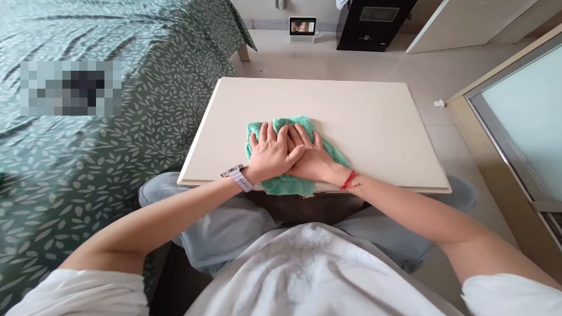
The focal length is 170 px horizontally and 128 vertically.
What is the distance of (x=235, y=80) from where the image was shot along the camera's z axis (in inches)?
18.74

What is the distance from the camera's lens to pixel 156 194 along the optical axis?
39.0 cm

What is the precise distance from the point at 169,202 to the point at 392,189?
0.341m

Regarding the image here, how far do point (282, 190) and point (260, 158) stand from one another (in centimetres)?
9.2

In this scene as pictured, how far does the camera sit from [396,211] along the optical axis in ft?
0.885

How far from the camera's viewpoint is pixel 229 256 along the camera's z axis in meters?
0.404

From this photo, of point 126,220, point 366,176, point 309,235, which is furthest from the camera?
point 309,235

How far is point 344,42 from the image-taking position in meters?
1.216

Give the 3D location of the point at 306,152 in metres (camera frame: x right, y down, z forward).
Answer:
(0.052, -0.014, 0.343)

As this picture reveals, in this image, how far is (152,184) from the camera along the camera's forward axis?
1.321ft

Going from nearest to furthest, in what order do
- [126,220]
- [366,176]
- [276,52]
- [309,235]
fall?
[126,220] → [366,176] → [309,235] → [276,52]

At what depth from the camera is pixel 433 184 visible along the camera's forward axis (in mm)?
349

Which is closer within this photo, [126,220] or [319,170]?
[126,220]

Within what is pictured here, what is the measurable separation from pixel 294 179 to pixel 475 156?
1.420 m

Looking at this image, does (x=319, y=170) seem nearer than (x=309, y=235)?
Yes

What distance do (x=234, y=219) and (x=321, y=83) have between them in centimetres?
52.1

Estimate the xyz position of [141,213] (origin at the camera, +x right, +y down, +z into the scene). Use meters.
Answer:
(-0.181, 0.095, 0.249)

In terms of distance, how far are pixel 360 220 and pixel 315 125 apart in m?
0.392

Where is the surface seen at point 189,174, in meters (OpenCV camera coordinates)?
(-0.180, 0.042, 0.364)

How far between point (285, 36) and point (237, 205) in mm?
1737

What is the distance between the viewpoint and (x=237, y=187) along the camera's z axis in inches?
11.50

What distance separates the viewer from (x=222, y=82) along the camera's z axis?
1.556 ft
